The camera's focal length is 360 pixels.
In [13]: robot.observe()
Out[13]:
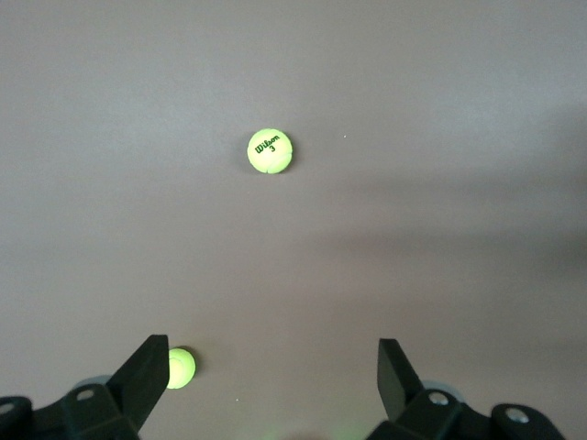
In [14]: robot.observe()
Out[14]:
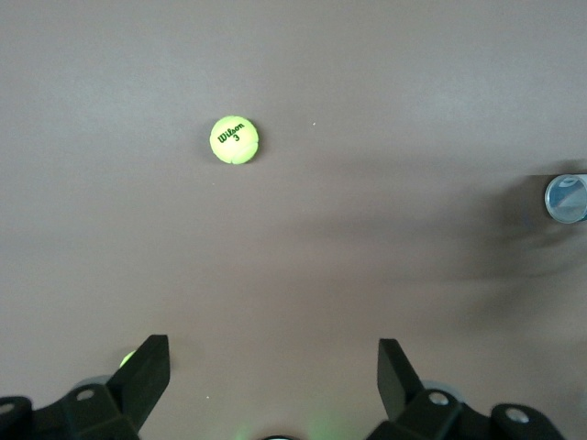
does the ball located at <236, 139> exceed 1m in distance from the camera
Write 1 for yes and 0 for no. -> 0
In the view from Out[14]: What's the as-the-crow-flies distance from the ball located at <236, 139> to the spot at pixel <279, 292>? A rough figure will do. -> 0.27m
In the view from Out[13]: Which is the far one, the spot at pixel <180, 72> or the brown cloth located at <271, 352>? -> the brown cloth located at <271, 352>
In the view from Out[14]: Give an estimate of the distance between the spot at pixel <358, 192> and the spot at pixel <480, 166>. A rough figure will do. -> 0.21m
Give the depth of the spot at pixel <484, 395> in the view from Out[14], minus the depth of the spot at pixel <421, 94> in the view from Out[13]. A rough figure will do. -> 0.14m
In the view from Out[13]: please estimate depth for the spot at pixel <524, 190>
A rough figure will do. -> 0.59m
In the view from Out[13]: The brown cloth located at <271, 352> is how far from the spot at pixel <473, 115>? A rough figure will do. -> 0.54m
